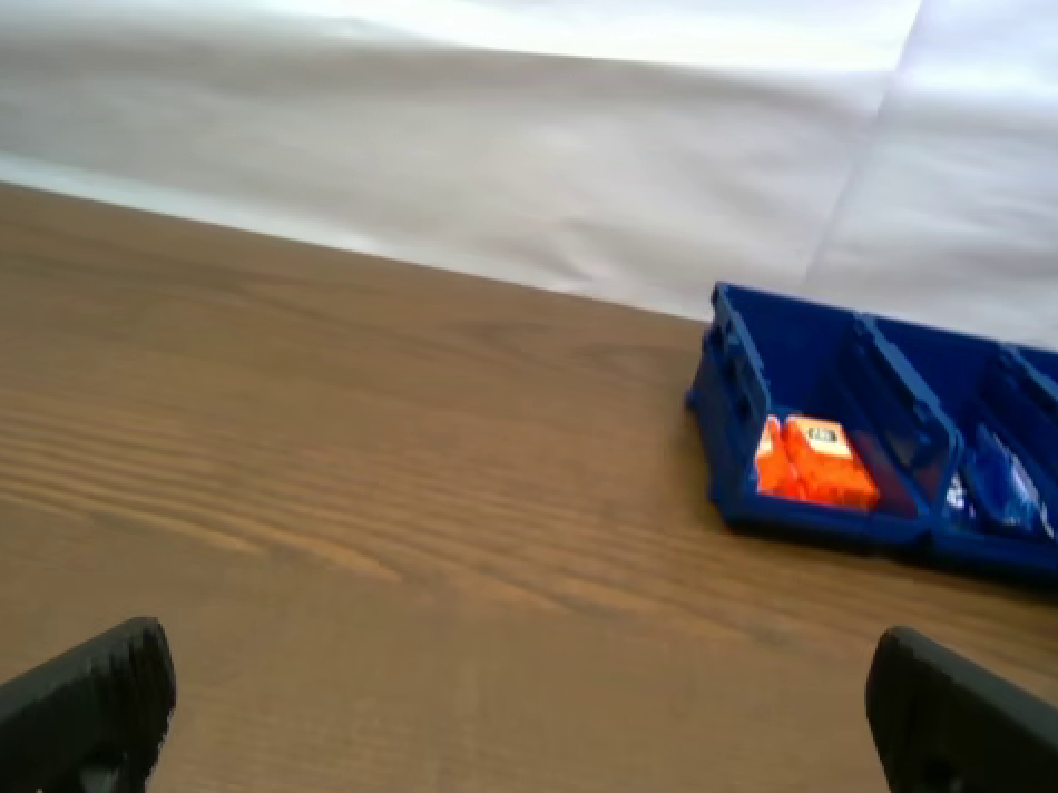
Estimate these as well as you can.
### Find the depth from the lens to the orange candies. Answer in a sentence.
I'd estimate 15.6 inches.

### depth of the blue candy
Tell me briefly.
Roughly 15.7 inches from the viewpoint.

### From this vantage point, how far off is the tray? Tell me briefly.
Close to 15.7 inches.

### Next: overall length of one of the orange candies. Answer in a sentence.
My estimate is 2.4 inches.

